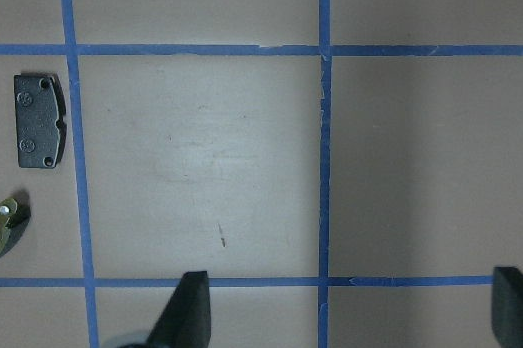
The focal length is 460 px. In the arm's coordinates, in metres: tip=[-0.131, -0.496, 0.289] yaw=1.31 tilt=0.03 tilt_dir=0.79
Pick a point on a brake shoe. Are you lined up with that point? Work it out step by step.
Brake shoe: at (4, 221)
Spot straight below the gripper: (318, 132)
Error right in the image ≈ -0.303 m
Error up in the image ≈ -0.076 m
Image right, in the arm's axes = (cos(yaw), sin(yaw)) = (cos(1.31), sin(1.31)) = (0.258, 0.966)
Image up, in the arm's axes = (-sin(yaw), cos(yaw)) = (-0.966, 0.258)
Move = error right × image right + error up × image up = -0.303 × (0.258, 0.966) + (-0.076) × (-0.966, 0.258) = (-0.005, -0.312) m
New position = tip + move = (-0.131, -0.496) + (-0.005, -0.312) = (-0.136, -0.808) m
Distance to move = √((-0.005)² + (-0.312)²) = 0.312 m
Lined up (within 0.02 m)? 0.312 ≥ 0.02, so no
